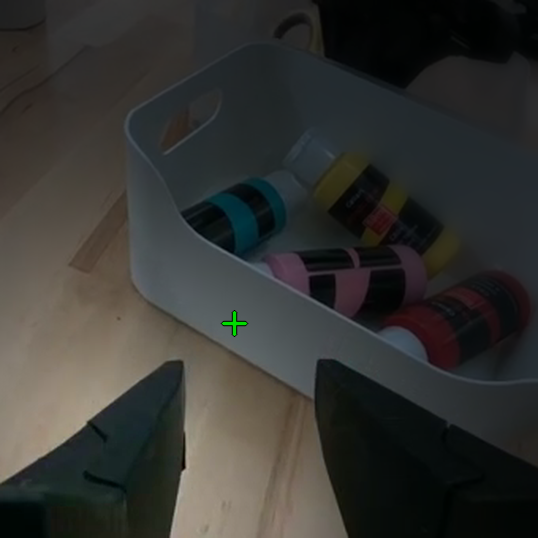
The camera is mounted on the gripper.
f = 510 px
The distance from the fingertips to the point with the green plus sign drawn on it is 102 millimetres.
